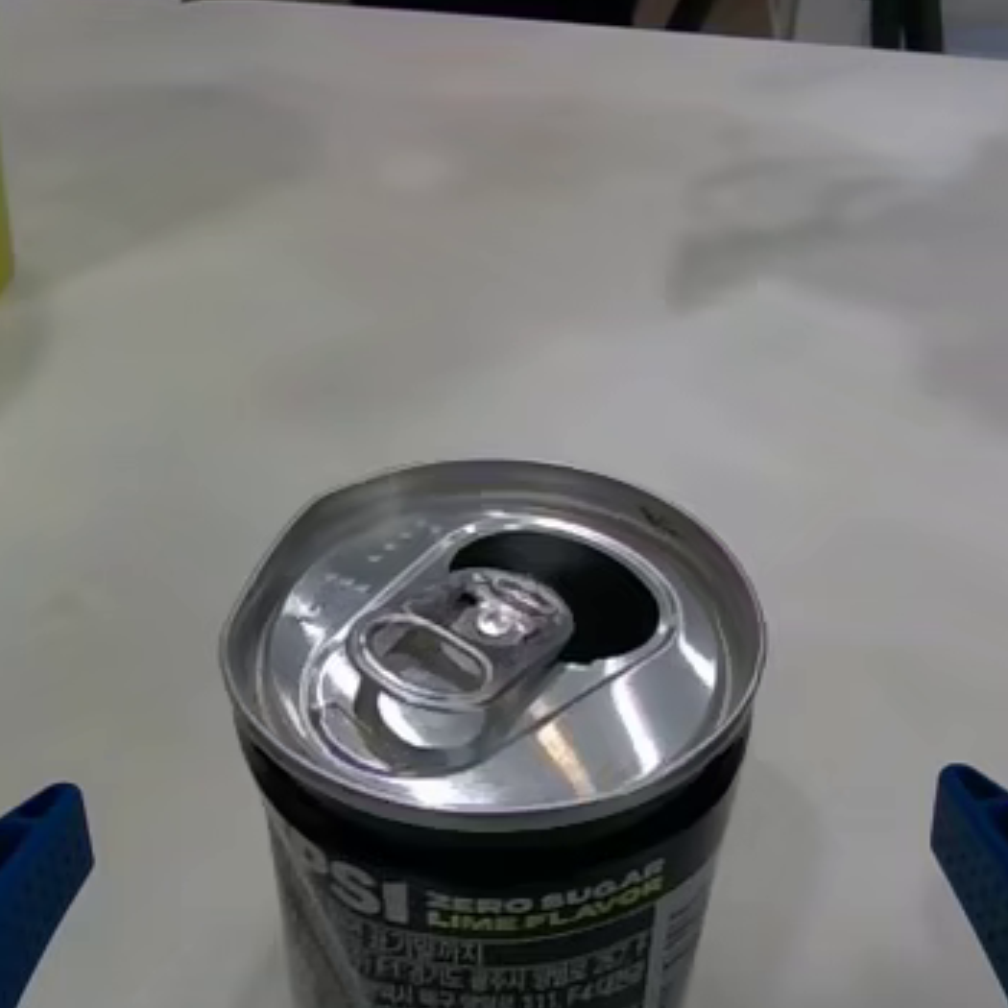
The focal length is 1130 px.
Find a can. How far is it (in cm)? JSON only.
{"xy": [496, 776], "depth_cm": 9.6}
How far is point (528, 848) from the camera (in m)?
0.094
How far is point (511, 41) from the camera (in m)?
0.729
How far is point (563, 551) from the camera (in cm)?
12.1
